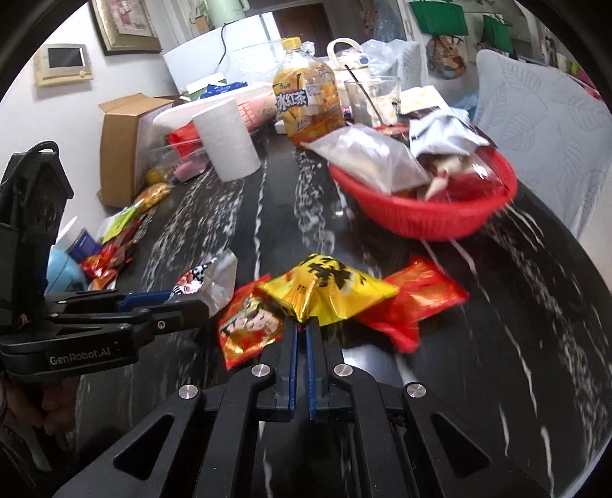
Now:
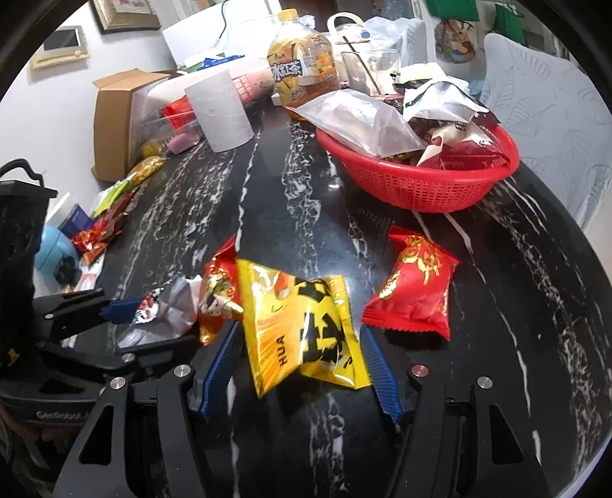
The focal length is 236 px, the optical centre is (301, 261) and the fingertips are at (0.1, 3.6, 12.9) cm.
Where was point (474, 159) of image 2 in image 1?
[476, 190]
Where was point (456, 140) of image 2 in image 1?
[460, 172]
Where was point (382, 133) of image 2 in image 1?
[394, 170]
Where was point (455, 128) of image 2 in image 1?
[458, 160]
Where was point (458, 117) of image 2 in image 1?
[461, 149]
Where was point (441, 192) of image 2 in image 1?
[447, 223]
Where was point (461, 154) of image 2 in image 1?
[464, 186]
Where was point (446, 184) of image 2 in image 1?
[452, 215]
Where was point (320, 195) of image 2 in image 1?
[333, 226]
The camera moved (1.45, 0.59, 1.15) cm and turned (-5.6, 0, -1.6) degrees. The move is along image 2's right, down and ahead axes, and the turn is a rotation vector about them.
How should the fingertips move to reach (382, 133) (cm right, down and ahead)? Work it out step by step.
Same point in image 1: (394, 170)
Lens distortion: large, but it mostly cancels out here
With the camera's turn undone = (394, 170) rotated by (5.6, 0, 1.6) degrees = (401, 145)
Shift in x = 401 - 382 = 19 px
Pixels from centre = 401 - 301 = 100 px
Depth = (focal length × move right - pixels from centre × move ahead) / shift = (236 × 1.45 - 100 × 1.15) / 19 = (342.2 - 115) / 19 = 227.2 / 19 = 12.0 cm
Right of the camera ≈ 4.8 cm
Down from the camera ≈ -7.7 cm
From the fingertips = (right, down, depth) - fingertips = (4.8, -7.7, 12.0) - (0.1, 3.6, 12.9) = (4.7, -11.3, -0.9) cm
Between the fingers? no
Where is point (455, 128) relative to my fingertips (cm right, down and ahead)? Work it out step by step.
Same point in image 1: (458, 160)
Lens distortion: too large to triangulate
Estimated depth ≈ 11.8 cm
Right of the camera ≈ 10.7 cm
Down from the camera ≈ -9.2 cm
From the fingertips = (right, down, depth) - fingertips = (10.7, -9.2, 11.8) - (0.1, 3.6, 12.9) = (10.6, -12.8, -1.1) cm
Between the fingers? no
